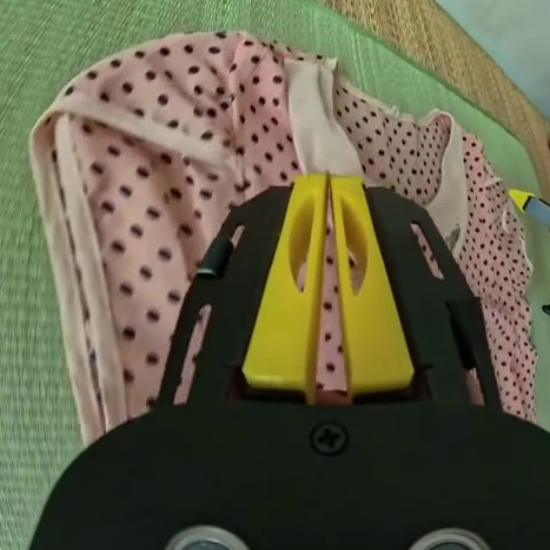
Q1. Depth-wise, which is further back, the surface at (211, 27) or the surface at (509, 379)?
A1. The surface at (509, 379).

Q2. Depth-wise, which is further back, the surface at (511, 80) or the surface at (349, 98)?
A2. The surface at (511, 80).

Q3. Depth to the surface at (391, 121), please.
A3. ~35.0 cm.

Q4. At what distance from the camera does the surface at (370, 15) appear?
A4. ~38.4 cm.

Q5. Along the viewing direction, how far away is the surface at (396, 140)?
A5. ~35.0 cm.

